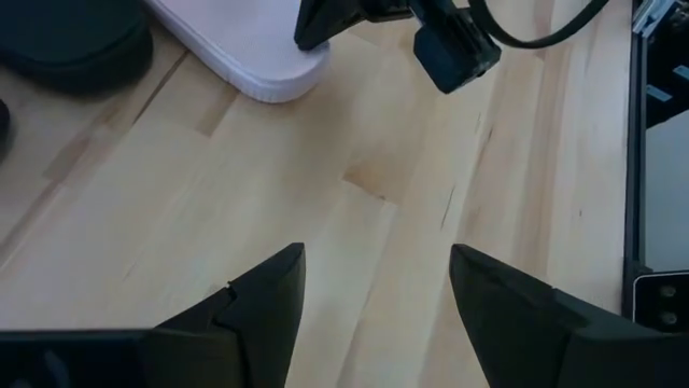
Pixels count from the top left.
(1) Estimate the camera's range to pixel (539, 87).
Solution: about 322 millimeters
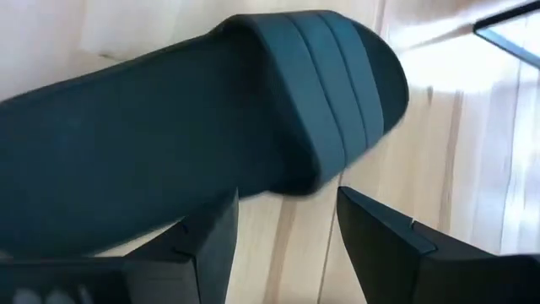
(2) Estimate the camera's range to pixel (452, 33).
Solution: about 252 millimeters
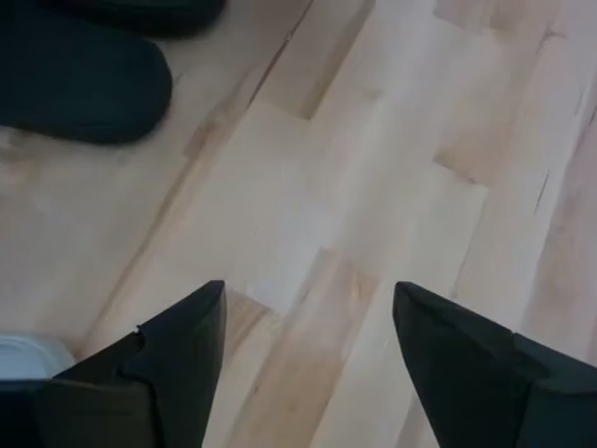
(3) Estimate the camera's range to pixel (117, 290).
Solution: about 235 millimeters
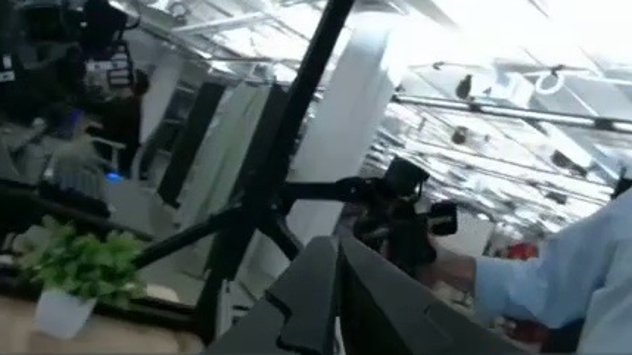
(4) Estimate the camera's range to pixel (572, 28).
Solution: about 3706 millimeters
